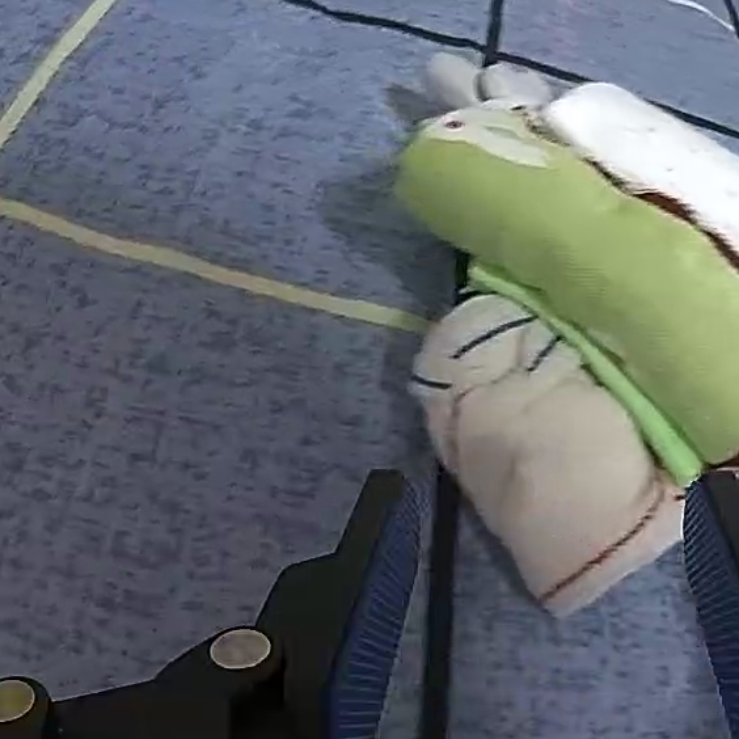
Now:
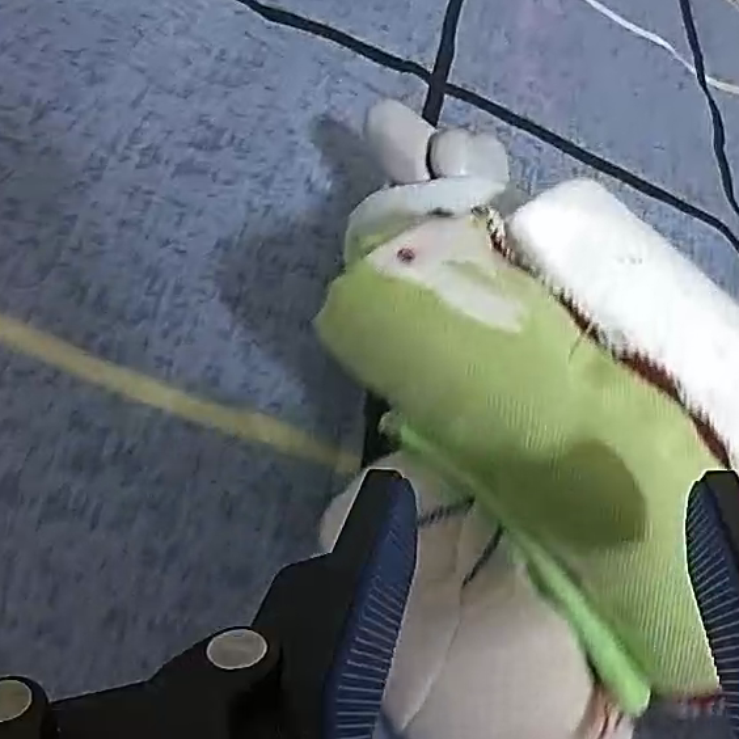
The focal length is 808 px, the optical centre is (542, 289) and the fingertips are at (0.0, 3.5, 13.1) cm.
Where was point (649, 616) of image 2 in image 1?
[684, 386]
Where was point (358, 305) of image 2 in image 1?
[419, 166]
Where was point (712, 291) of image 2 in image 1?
[719, 152]
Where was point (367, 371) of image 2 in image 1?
[433, 219]
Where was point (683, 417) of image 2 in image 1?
[701, 236]
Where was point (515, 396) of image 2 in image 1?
[551, 219]
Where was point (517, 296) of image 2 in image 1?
[545, 150]
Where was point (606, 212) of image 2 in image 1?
[625, 103]
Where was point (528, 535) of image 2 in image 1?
[580, 335]
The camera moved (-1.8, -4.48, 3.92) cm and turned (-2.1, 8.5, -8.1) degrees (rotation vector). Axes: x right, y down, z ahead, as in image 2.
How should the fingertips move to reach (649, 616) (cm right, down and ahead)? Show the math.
Match in image 1: (684, 386)
Lens distortion: too large to triangulate
Depth ≈ 14.2 cm
Right of the camera ≈ 2.0 cm
Down from the camera ≈ 6.1 cm
Offset = (right, down, depth) - fingertips = (2.0, 6.1, 14.2) - (0.0, 3.5, 13.1) = (2.0, 2.6, 1.1) cm
Between the fingers? no
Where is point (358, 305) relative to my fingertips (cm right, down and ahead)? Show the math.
Match in image 1: (419, 166)
Lens distortion: small
Without the rotation = (419, 166) rotated by (2.1, -8.5, 8.1) degrees = (313, 105)
Parallax in y = 105 - 305 = -200 px
Pixels from centre = 105 - 289 = -184 px
Depth = (focal length * move down - pixels from centre * move ahead) / parallax = (808 * (-4.48) - (-184) * 3.92) / (-200) = (-3619.84 - (-721.28)) / (-200) = -2898.56 / (-200) = 14.5 cm
Right of the camera = (x - centre x) * depth / focal length = (358 - 542) * 14.5 / 808 = -3.3 cm
Down from the camera = (y - centre y) * depth / focal length = (305 - 289) * 14.5 / 808 = 0.3 cm
Offset = (right, down, depth) - fingertips = (-3.3, 0.3, 14.5) - (0.0, 3.5, 13.1) = (-3.3, -3.2, 1.4) cm
Between the fingers? no
